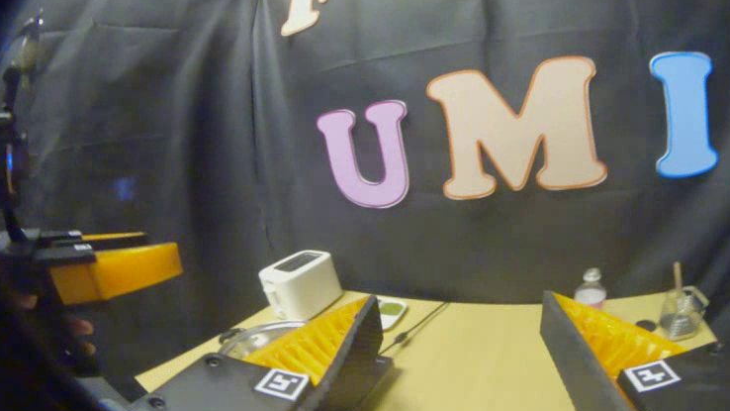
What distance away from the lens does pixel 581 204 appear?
1.852 ft

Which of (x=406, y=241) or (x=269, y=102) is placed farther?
(x=269, y=102)

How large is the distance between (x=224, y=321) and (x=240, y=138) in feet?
2.304

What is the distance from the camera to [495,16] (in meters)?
0.548

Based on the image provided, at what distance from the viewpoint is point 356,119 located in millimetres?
791

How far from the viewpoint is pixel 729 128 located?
30.8 centimetres

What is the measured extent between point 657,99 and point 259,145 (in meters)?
1.141

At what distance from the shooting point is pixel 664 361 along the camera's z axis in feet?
0.165

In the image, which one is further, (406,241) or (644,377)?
(406,241)

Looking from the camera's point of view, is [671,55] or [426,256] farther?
[426,256]

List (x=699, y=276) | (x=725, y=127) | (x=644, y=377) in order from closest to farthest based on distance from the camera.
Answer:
(x=644, y=377) → (x=725, y=127) → (x=699, y=276)

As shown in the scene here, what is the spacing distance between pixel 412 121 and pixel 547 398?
2.379 feet

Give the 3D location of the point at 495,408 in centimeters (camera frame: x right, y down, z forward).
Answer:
(18.0, 40.4, 40.8)

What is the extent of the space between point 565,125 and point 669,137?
24.3 centimetres

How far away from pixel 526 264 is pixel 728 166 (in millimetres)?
565

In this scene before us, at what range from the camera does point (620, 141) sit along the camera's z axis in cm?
47.9

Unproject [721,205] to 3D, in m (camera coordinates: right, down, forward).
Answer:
(0.760, 0.037, 0.362)

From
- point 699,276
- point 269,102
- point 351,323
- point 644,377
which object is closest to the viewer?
point 644,377

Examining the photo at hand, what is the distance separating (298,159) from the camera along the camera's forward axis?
3.108 feet

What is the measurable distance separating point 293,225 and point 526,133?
77.1cm

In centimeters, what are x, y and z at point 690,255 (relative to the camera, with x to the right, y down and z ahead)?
(72.2, 17.0, 43.4)

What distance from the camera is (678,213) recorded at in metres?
0.438

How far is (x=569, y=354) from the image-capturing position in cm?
9.2
